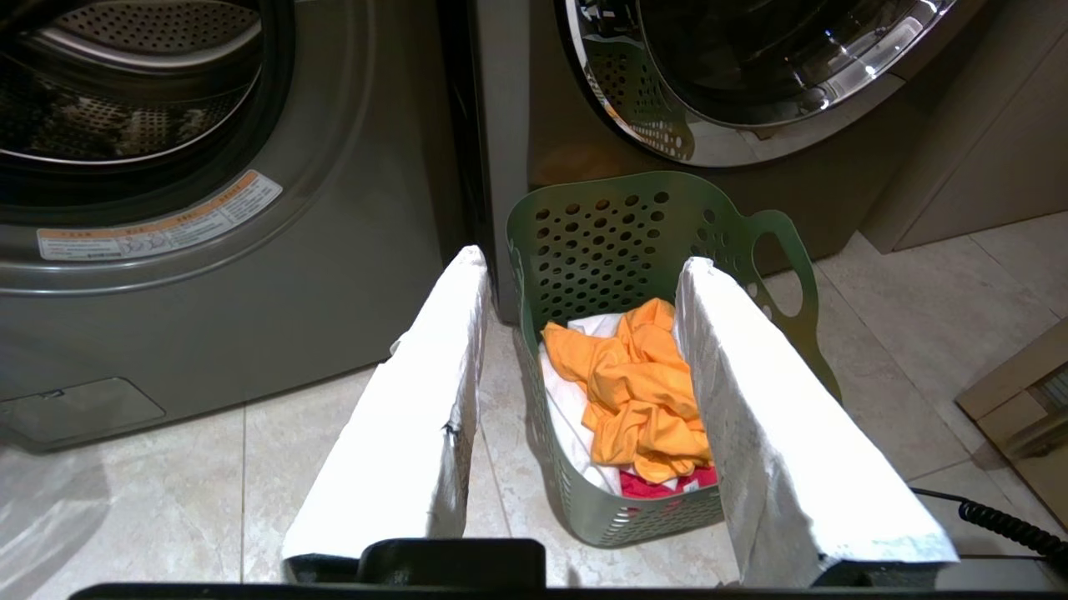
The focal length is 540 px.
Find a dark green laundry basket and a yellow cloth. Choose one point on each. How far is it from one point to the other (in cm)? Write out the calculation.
Dark green laundry basket: pixel (606, 234), depth ≈ 72.3 cm
Yellow cloth: pixel (628, 369), depth ≈ 63.4 cm
Difference in the image plane ≈ 17.0 cm
Depth difference = 72.3 - 63.4 = 8.9 cm
Total distance = √(difference in the image plane² + depth difference²) = √(17.0² + 8.9²) = 19.2 cm
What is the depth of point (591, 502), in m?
0.513
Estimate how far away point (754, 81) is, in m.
0.639
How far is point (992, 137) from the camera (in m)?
0.806
